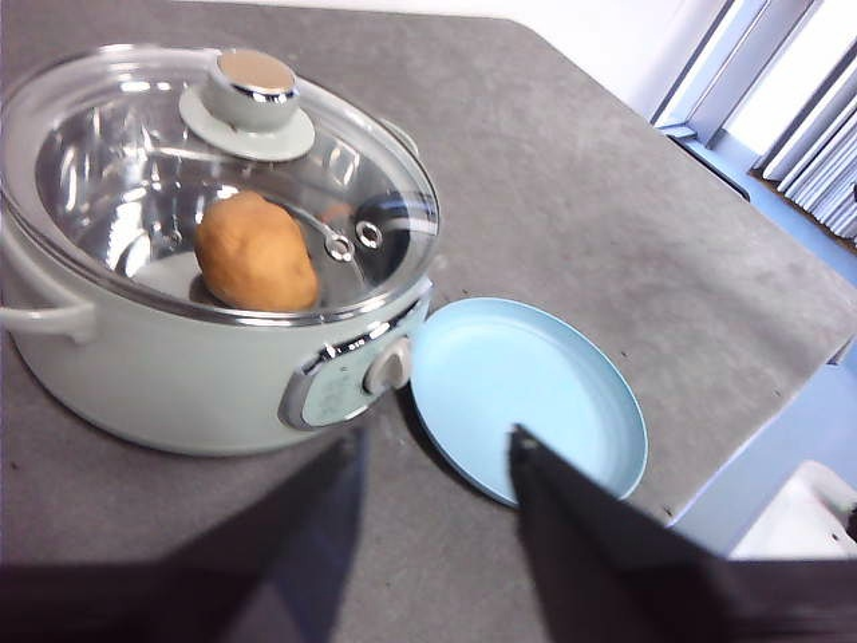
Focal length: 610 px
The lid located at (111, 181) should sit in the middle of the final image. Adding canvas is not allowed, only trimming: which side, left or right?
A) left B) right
B)
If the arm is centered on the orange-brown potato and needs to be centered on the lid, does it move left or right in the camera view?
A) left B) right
A)
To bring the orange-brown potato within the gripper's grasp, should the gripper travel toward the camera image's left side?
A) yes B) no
A)
